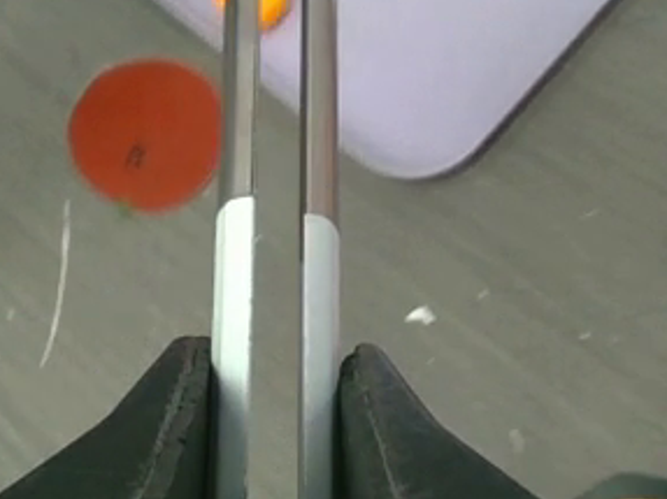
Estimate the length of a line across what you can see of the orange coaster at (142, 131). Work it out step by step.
True size ≈ 7.6 cm
Edges: (144, 61), (144, 210)
Size in pixels = 210 - 61 = 149 px
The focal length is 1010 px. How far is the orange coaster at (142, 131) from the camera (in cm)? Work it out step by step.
Depth = focal length * true size / size in pixels = 1010 * 7.6 / 149 = 51.5 cm
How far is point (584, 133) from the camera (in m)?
0.427
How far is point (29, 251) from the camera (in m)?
0.492
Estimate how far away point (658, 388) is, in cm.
39.3
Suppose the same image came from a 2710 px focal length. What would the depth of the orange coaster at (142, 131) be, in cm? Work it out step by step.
Depth = focal length * true size / size in pixels = 2710 * 7.6 / 149 = 138.2 cm
